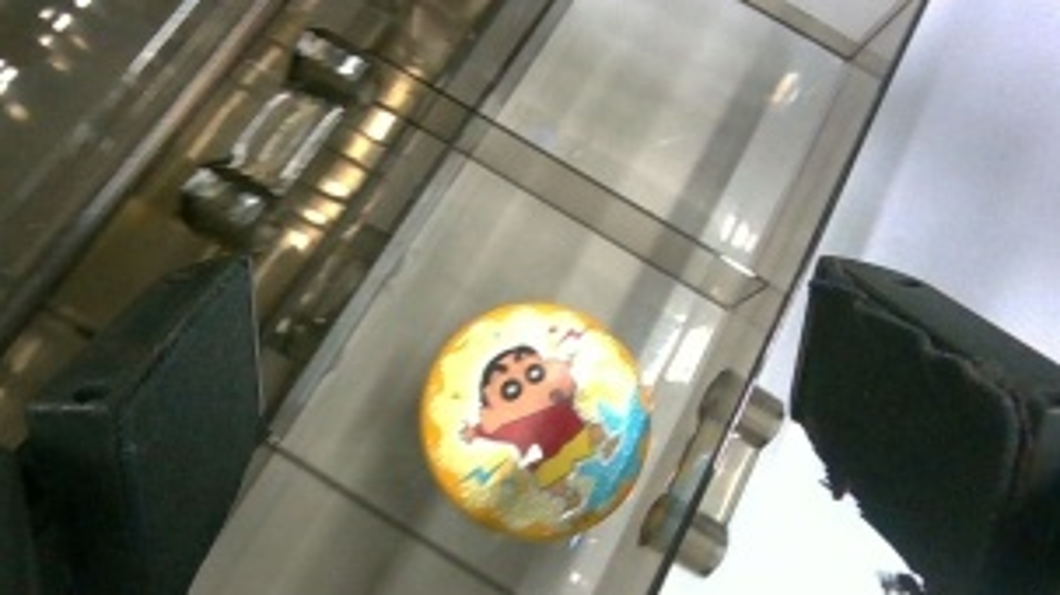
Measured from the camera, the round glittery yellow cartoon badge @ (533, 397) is 141 mm away.
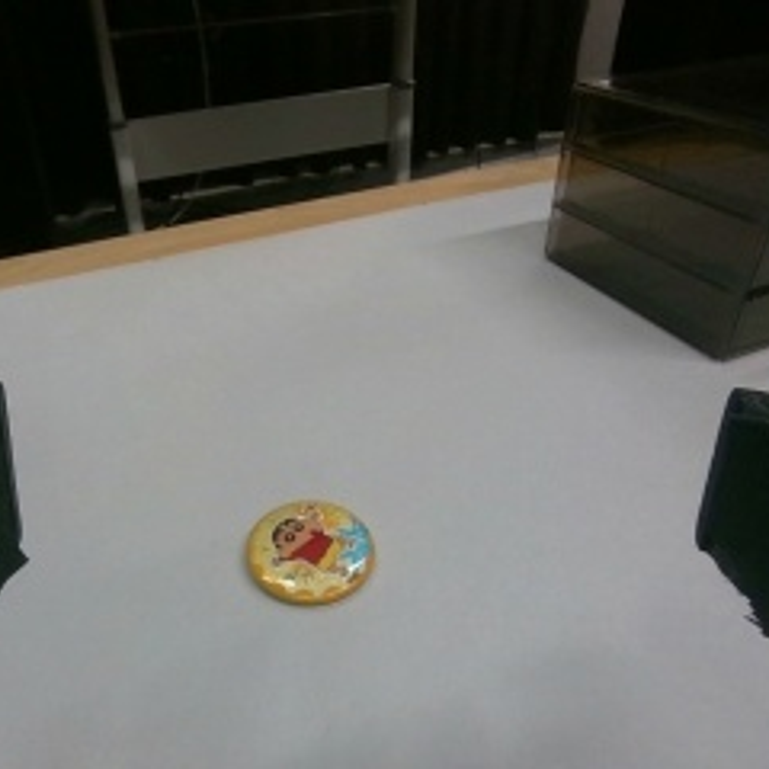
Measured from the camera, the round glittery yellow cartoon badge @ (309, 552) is 238 mm away.
